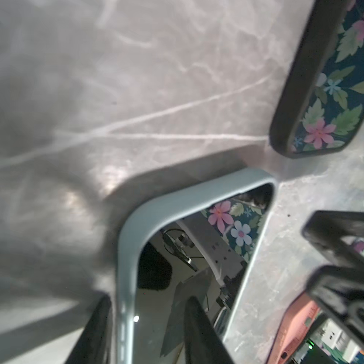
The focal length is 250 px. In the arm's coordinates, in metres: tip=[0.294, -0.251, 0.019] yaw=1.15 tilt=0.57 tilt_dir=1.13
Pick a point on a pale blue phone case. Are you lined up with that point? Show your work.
Pale blue phone case: at (128, 238)
Where the gripper would land: (145, 310)
Error right in the image ≈ -0.005 m
Error up in the image ≈ 0.034 m
Image right, in the arm's axes = (cos(yaw), sin(yaw)) = (cos(1.15), sin(1.15)) = (0.408, 0.913)
Image up, in the arm's axes = (-sin(yaw), cos(yaw)) = (-0.913, 0.408)
Move = error right * image right + error up * image up = -0.005 * (0.408, 0.913) + 0.034 * (-0.913, 0.408) = (-0.033, 0.009) m
Goal = tip + move = (0.294, -0.251) + (-0.033, 0.009) = (0.261, -0.242) m
Distance to move = sqrt((-0.033)^2 + 0.009^2) = 0.034 m
Lined up (within 0.02 m)? 0.034 >= 0.02, so no
